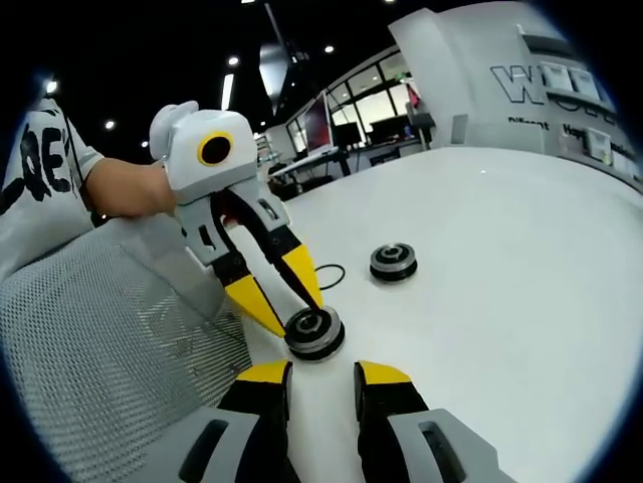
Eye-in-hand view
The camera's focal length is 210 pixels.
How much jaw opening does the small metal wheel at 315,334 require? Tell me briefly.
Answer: The estimated width of the small metal wheel at 315,334 is 3.9 cm.
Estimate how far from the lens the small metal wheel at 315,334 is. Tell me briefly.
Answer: From the lens, the small metal wheel at 315,334 is about 13.2 cm away.
